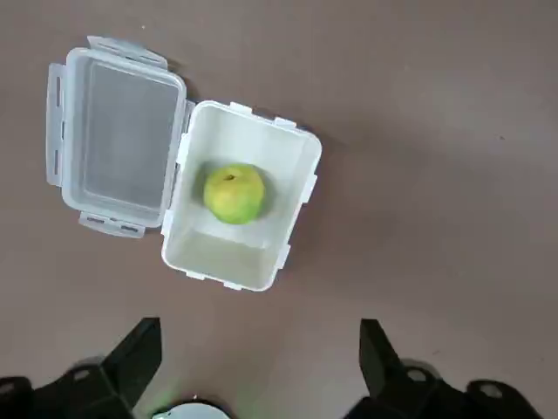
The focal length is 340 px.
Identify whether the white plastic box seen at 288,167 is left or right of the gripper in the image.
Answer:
Should be right.
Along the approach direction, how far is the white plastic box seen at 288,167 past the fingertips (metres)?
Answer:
About 0.346 metres, forward only.
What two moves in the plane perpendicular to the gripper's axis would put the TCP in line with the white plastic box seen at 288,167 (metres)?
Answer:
Move 0.013 metres to the right and 0.076 metres up.
